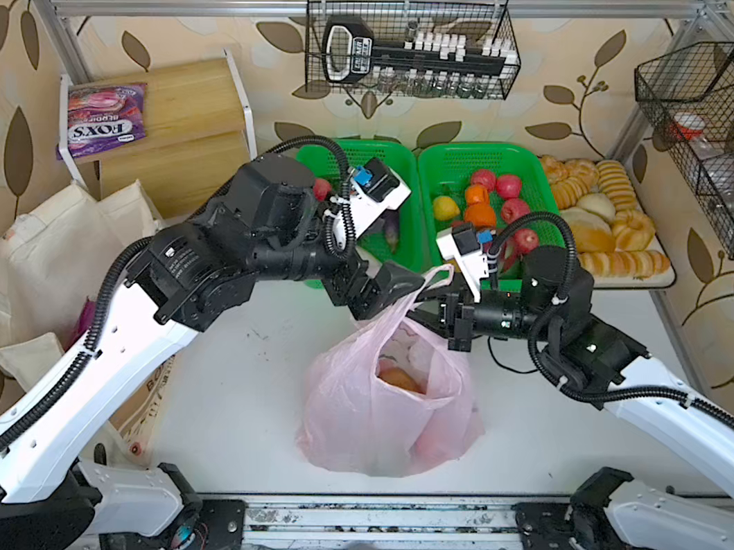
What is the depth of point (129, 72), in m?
1.042
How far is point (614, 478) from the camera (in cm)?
67.0
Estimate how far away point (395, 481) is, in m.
0.780
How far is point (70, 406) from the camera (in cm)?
38.7
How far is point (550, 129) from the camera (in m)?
1.173
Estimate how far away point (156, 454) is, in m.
0.840
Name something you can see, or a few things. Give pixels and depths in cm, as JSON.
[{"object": "purple Fox's candy bag", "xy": [100, 116], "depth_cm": 81.4}, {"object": "yellow lemon", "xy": [445, 208], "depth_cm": 109.0}]
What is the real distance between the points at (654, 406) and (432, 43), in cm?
59.8
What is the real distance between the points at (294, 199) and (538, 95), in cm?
85.4
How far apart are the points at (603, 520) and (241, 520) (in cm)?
49.5
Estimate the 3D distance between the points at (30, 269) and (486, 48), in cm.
81.0
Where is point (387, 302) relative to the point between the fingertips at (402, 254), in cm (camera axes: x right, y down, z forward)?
-2.2, 4.7, -5.3
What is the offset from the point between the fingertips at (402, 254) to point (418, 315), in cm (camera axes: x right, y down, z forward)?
2.9, 8.3, 6.9
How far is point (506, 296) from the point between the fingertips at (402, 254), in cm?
14.8
